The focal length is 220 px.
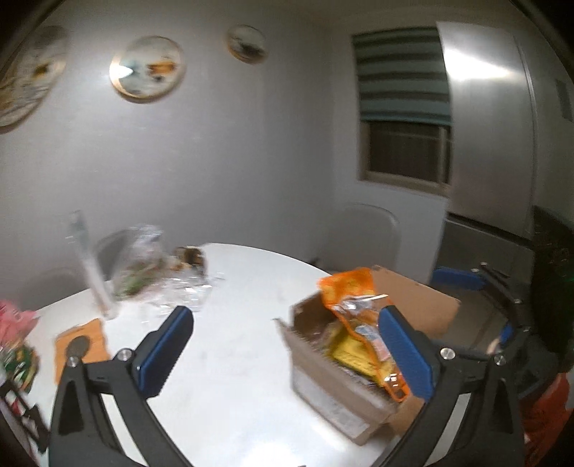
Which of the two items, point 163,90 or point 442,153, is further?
point 442,153

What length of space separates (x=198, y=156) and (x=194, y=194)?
8.49 inches

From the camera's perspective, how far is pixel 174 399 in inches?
10.41

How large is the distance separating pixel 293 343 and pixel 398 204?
1745 mm

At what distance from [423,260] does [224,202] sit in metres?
1.628

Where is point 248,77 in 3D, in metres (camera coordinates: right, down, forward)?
(-0.238, -1.050, 1.093)

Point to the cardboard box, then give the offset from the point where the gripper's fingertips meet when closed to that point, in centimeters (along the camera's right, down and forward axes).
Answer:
(333, 387), offset (4.9, 11.6, 5.9)

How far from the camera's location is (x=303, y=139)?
62.16 inches

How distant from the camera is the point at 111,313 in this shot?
0.420m

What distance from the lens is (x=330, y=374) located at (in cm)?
17.1

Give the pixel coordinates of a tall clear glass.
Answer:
(89,269)

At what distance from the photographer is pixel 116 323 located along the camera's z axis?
0.411 meters

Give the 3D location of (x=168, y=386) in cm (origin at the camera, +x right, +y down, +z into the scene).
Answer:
(-20.8, 25.5, 28.7)

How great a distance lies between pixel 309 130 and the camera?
62.44 inches

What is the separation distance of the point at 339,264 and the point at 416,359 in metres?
1.148

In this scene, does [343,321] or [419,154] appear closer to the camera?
[343,321]

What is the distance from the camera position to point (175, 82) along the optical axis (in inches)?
31.84

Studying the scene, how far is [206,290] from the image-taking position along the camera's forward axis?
0.558 meters

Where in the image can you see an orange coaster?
[83, 345]

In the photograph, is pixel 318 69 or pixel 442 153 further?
pixel 318 69
